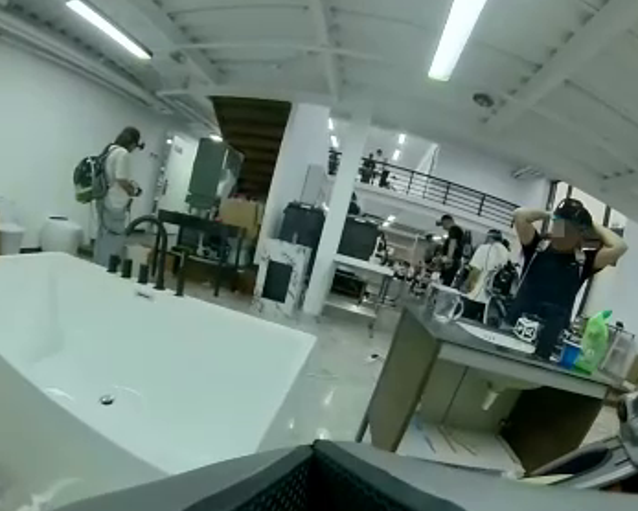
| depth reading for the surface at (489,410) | 1119 millimeters. |
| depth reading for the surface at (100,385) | 934 millimeters. |
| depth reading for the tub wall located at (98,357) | 1012 millimeters. |
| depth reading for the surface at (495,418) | 1115 millimeters. |
